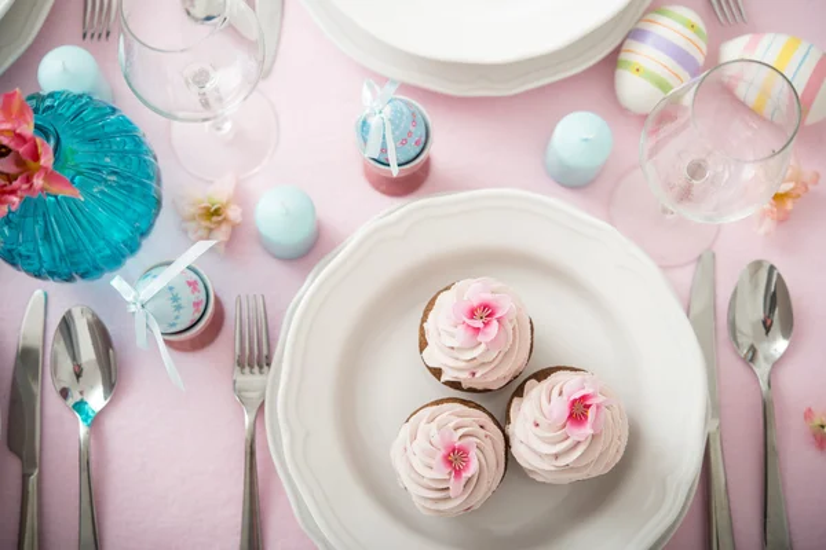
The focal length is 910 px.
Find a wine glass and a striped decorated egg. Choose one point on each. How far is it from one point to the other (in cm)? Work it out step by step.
Wine glass: at (706, 158), depth ~ 51.5 cm
Striped decorated egg: at (660, 57), depth ~ 54.8 cm
Gap across the image ~ 6.8 cm
Depth gap = 54.8 - 51.5 = 3.3 cm
Straight-line distance = sqrt(gap across the image**2 + depth gap**2) = sqrt(6.8**2 + 3.3**2) = 7.6 cm
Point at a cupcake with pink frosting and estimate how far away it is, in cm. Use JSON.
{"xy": [566, 426], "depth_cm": 47.5}
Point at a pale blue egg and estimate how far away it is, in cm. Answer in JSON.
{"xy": [175, 300], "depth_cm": 50.6}
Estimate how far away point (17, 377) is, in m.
0.53
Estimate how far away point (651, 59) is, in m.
0.55
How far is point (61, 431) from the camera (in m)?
0.53
